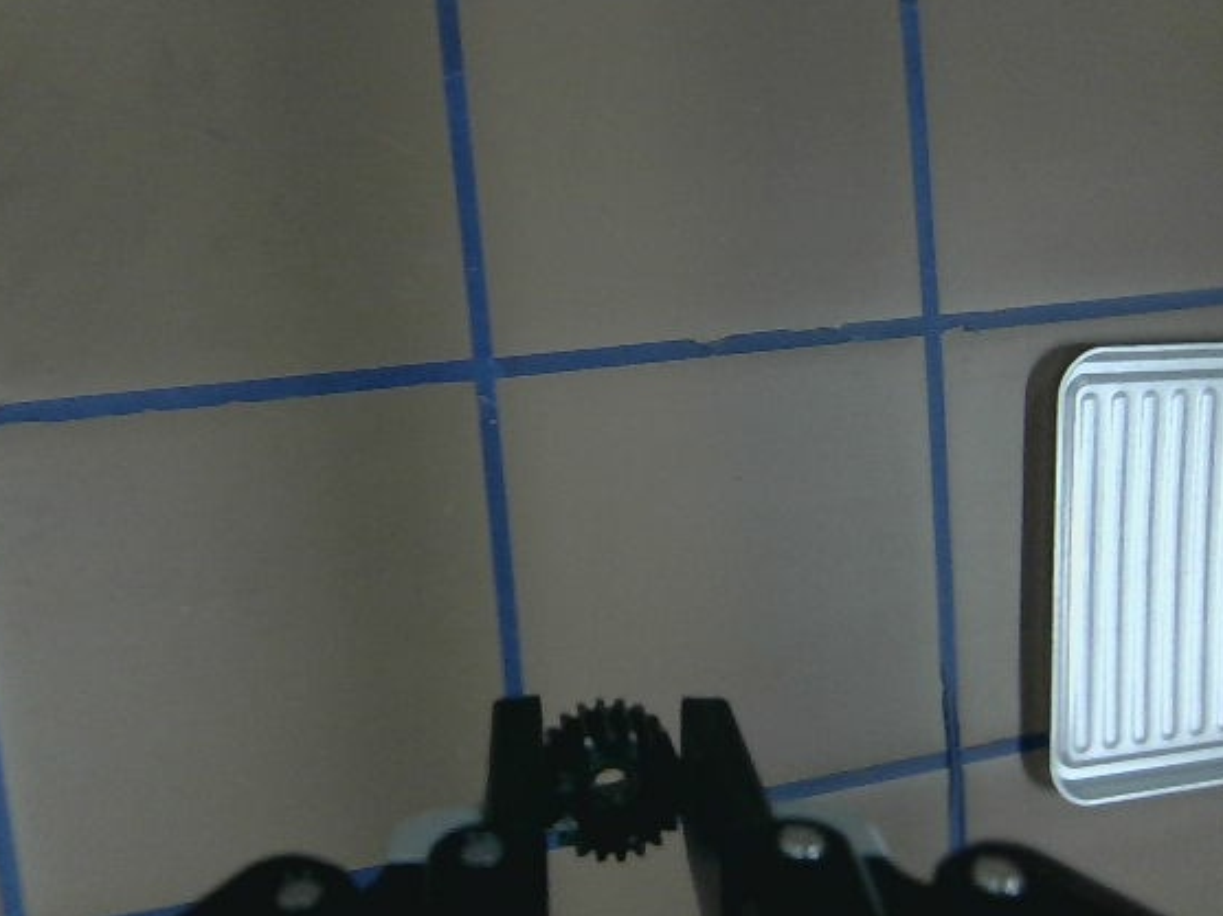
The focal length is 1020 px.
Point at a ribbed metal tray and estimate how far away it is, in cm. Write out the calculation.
Pixel: (1142, 510)
Edges: (1141, 348), (1141, 796)
Span in pixels = 796 - 348 = 448 px
Physical span ≈ 25.8 cm
Distance from the camera = focal length × physical span / span in pixels = 1020 × 25.8 / 448 = 58.7 cm
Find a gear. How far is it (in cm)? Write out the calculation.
Pixel: (611, 752)
Edges: (601, 701), (631, 851)
Span in pixels = √((631 - 601)² + (851 - 701)²) = 153 px
Physical span ≈ 2.2 cm
Distance from the camera = focal length × physical span / span in pixels = 1020 × 2.2 / 153 = 14.7 cm
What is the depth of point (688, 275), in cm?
50.3
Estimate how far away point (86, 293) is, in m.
0.445
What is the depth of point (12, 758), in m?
0.460
